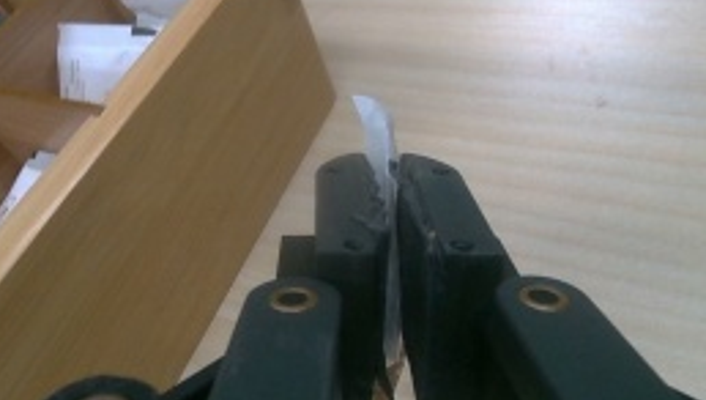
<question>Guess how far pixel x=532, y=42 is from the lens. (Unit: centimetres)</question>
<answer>~23.2 centimetres</answer>
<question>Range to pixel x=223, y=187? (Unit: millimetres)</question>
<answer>~182 millimetres</answer>
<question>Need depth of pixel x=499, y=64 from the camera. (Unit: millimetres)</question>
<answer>~228 millimetres</answer>
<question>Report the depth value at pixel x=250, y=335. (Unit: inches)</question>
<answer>~2.6 inches</answer>
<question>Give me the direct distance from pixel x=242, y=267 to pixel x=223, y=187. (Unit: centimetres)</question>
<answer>~3.2 centimetres</answer>
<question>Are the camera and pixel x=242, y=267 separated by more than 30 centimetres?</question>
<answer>no</answer>
